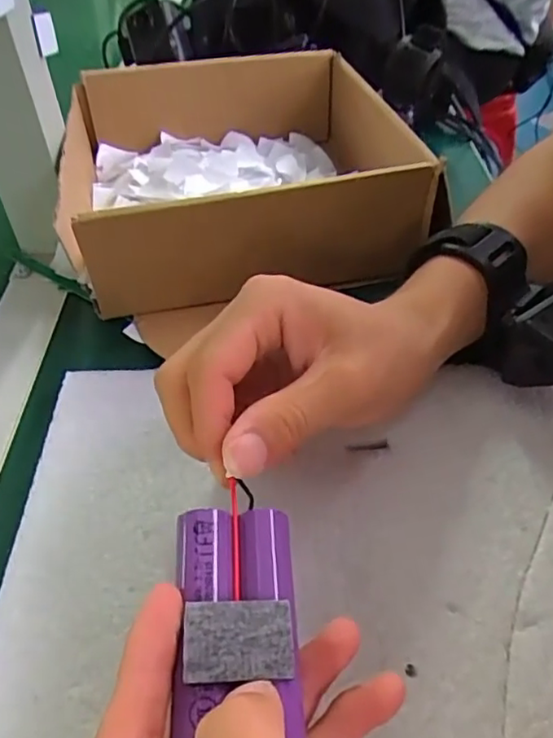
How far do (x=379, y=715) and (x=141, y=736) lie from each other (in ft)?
0.209

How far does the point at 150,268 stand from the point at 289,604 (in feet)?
0.667

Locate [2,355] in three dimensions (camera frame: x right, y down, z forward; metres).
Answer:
(-0.156, -0.008, 0.333)

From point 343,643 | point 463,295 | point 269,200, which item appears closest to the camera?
point 343,643

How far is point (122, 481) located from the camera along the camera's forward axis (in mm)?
260

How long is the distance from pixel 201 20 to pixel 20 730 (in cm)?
51.1

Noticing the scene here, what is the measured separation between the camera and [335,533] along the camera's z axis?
242mm

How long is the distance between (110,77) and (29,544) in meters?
0.347

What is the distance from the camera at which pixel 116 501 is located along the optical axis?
0.253 meters

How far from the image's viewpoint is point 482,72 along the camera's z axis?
4.043ft

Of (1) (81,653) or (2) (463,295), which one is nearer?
(1) (81,653)

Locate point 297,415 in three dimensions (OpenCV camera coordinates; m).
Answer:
(0.007, 0.016, 0.200)

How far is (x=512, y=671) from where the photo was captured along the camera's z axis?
20.4 cm

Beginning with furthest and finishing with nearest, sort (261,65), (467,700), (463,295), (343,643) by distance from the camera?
1. (261,65)
2. (463,295)
3. (467,700)
4. (343,643)

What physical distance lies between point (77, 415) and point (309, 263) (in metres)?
0.155

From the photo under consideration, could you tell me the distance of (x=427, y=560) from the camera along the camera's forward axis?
0.232m

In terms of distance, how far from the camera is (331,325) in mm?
218

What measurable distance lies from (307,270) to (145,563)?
190 mm

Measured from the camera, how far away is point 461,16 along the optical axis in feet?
3.759

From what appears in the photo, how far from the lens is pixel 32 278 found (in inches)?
14.71

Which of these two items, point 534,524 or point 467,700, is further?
point 534,524

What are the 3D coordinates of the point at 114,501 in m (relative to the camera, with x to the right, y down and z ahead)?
(-0.070, 0.057, 0.252)
